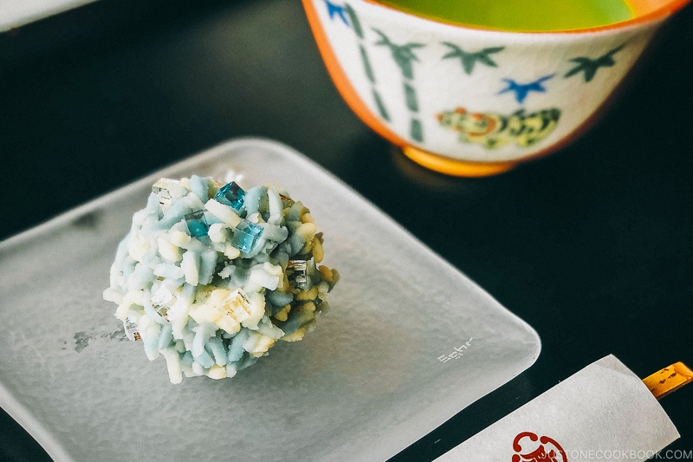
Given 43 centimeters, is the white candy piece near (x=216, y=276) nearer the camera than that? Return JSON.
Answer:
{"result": true}
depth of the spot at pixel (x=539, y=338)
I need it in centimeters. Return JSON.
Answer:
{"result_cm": 24.2}
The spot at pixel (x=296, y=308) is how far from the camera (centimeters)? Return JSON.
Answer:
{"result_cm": 22.7}
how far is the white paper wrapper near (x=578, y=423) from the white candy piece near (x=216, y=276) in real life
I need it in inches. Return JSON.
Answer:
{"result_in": 3.3}
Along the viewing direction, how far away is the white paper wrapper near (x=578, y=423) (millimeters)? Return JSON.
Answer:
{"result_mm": 218}
